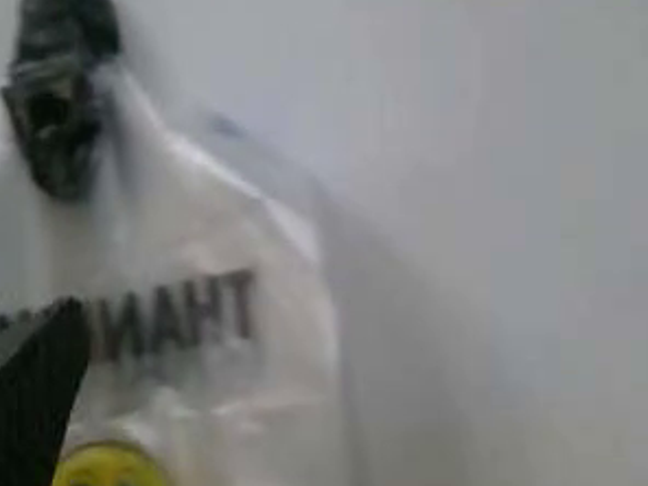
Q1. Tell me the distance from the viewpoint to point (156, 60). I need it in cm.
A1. 46.5 cm.

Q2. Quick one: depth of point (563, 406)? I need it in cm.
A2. 48.7 cm, roughly.

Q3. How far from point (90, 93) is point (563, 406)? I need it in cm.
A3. The distance is about 34.4 cm.

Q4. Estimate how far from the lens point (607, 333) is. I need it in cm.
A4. Estimated at 48.5 cm.

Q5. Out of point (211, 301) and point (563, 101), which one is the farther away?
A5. Point (563, 101) is further away.

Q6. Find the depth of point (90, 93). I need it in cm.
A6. 42.0 cm or so.

